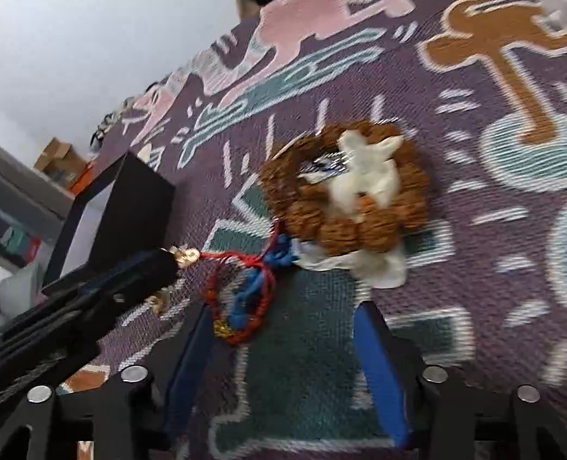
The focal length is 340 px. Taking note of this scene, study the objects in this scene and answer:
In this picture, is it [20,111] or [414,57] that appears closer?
[414,57]

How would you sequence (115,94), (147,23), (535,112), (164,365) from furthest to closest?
(115,94) → (147,23) → (535,112) → (164,365)

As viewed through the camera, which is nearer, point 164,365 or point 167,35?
point 164,365

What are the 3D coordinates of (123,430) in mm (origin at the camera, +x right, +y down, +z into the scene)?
(-34, 43, 56)

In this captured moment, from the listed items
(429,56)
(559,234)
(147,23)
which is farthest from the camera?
(147,23)

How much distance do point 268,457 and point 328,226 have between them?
10.8 cm

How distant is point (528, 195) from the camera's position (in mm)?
122

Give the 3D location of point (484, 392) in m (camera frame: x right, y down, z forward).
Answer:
(0.051, 0.041, 0.067)

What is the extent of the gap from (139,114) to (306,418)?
50.7 centimetres

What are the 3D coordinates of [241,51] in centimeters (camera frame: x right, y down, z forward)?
(-5.4, -22.8, 38.4)

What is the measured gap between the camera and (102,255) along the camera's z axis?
20.6cm

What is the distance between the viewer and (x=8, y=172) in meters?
1.987

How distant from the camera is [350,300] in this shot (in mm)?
150

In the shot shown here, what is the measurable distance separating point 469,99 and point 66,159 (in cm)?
262.3

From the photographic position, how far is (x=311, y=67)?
0.281 meters

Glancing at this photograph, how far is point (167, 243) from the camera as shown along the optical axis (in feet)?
0.854

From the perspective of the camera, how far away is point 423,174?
0.474 ft

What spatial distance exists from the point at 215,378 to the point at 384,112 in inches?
7.45

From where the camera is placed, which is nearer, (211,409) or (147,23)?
(211,409)

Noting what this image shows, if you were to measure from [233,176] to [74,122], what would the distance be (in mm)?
2326

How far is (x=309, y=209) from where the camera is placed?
14.9 centimetres

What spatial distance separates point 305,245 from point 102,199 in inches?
9.82

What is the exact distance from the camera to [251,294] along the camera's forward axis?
168 millimetres
